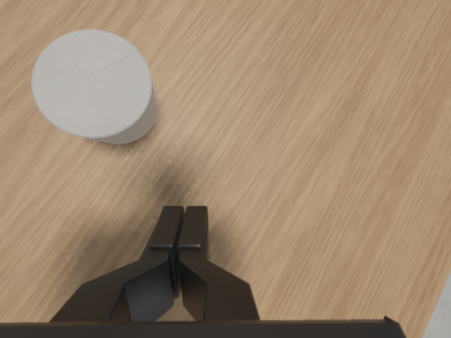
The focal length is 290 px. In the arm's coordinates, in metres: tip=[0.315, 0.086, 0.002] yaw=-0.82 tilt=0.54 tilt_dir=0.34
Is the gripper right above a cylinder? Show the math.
Cylinder: pixel (95, 87)
Where the gripper would land: (177, 196)
Offset right in the picture ≈ -0.040 m
Offset up in the picture ≈ 0.059 m
Picture right, in the arm's axes = (cos(yaw), sin(yaw)) = (cos(-0.82), sin(-0.82)) = (0.682, -0.731)
Picture up, in the arm's axes = (-sin(yaw), cos(yaw)) = (0.731, 0.682)
Move = offset right × picture right + offset up × picture up = -0.040 × (0.682, -0.731) + 0.059 × (0.731, 0.682) = (0.016, 0.069) m
Goal = tip + move = (0.315, 0.086) + (0.016, 0.069) = (0.331, 0.155) m
Length of the move = √(0.016² + 0.069²) = 0.071 m
Lined up (within 0.02 m)? 0.071 ≥ 0.02, so no
